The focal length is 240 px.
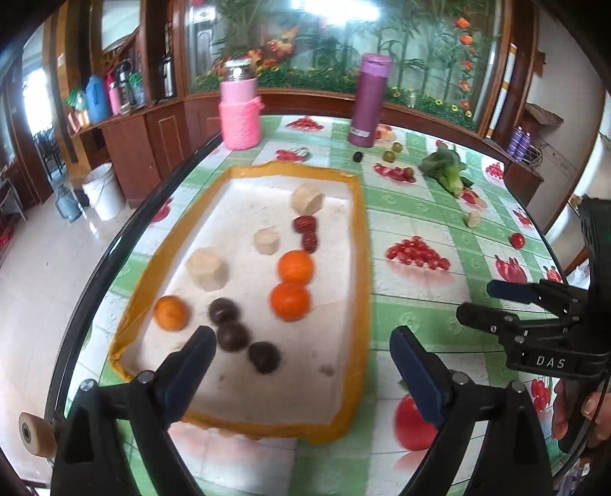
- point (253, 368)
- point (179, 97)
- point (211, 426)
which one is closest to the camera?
point (211, 426)

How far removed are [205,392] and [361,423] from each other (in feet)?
0.413

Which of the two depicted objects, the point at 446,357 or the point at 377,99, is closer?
the point at 446,357

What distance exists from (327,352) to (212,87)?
4.678ft

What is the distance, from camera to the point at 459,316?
0.493 ft

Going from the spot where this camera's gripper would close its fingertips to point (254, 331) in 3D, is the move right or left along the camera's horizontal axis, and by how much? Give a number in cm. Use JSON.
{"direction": "left", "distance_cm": 4.0}

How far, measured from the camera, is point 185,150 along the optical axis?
121.8cm

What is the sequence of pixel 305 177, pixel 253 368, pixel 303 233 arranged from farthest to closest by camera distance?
pixel 305 177
pixel 303 233
pixel 253 368

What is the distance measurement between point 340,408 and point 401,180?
1.275 ft

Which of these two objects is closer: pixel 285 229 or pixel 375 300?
pixel 375 300

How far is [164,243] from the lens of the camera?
201mm

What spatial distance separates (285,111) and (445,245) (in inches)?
44.61

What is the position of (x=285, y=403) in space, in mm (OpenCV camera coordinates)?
(-12, 107, 156)

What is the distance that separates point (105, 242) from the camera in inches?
48.07

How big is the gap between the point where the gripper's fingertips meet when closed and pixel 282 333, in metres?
0.072

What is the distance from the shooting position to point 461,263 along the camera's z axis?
265mm

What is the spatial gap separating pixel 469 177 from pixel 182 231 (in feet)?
2.050

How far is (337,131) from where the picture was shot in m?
0.512

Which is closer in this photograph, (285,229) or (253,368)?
(253,368)

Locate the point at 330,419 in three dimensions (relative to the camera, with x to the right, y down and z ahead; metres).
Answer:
(0.022, 0.119, 0.148)

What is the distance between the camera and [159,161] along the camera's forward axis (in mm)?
1158

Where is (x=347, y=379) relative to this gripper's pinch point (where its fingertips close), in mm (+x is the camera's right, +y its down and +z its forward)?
(30, 41, 7)

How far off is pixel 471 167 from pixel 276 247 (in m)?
0.608

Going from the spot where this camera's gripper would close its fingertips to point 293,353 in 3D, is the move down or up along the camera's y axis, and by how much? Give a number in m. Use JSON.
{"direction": "down", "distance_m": 0.040}

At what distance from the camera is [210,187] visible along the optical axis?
27.5 centimetres

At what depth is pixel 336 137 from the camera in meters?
0.489

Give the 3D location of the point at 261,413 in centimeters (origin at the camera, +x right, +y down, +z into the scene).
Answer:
(-3.0, 11.3, 14.9)
